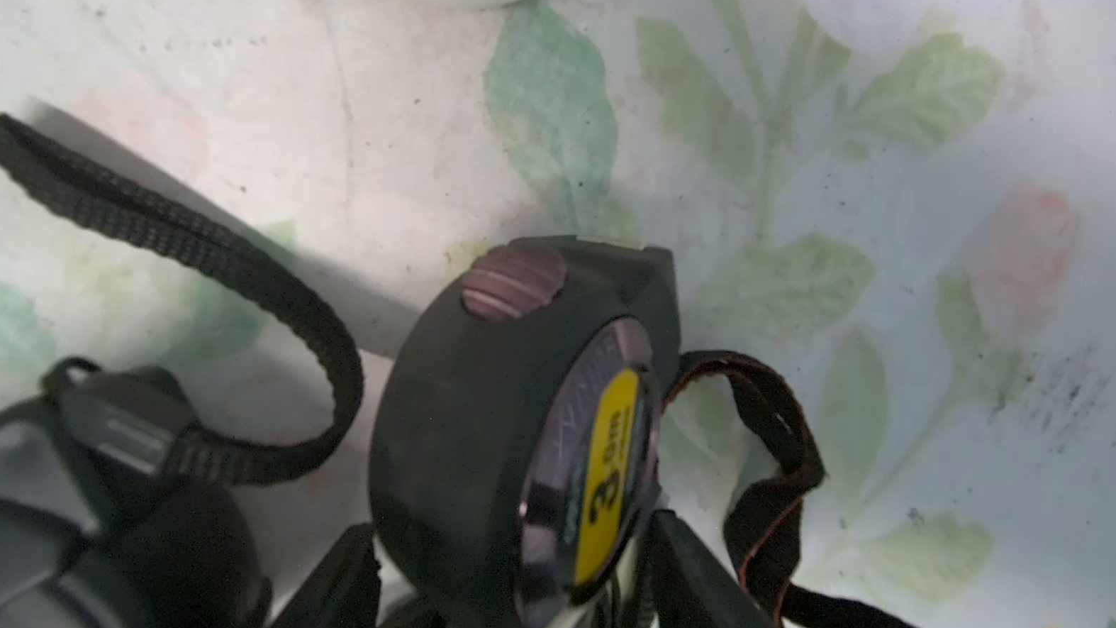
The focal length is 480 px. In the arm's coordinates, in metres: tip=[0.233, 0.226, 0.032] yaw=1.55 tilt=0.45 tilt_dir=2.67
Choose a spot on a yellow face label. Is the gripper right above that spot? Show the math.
Yellow face label: pixel (607, 481)
Going straight down, the gripper lands at: (506, 541)
Offset right in the image ≈ 0.015 m
Offset up in the image ≈ 0.016 m
Image right, in the arm's axes = (cos(yaw), sin(yaw)) = (cos(1.55), sin(1.55)) = (0.021, 1.000)
Image up, in the arm's axes = (-sin(yaw), cos(yaw)) = (-1.000, 0.021)
Move = offset right × image right + offset up × image up = 0.015 × (0.021, 1.000) + 0.016 × (-1.000, 0.021) = (-0.016, 0.015) m
Target = tip + move = (0.233, 0.226) + (-0.016, 0.015) = (0.217, 0.241) m
Distance to move = √((-0.016)² + 0.015²) = 0.022 m
Lined up (within 0.02 m)? 0.022 ≥ 0.02, so no
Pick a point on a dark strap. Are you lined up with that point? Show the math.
Dark strap: pixel (73, 186)
Going straight down, the gripper lands at: (506, 541)
Offset right in the image ≈ -0.078 m
Offset up in the image ≈ 0.064 m
Image right, in the arm's axes = (cos(yaw), sin(yaw)) = (cos(1.55), sin(1.55)) = (0.021, 1.000)
Image up, in the arm's axes = (-sin(yaw), cos(yaw)) = (-1.000, 0.021)
Move = offset right × image right + offset up × image up = -0.078 × (0.021, 1.000) + 0.064 × (-1.000, 0.021) = (-0.066, -0.077) m
Target = tip + move = (0.233, 0.226) + (-0.066, -0.077) = (0.167, 0.149) m
Distance to move = √((-0.066)² + (-0.077)²) = 0.101 m
Lined up (within 0.02 m)? 0.101 ≥ 0.02, so no
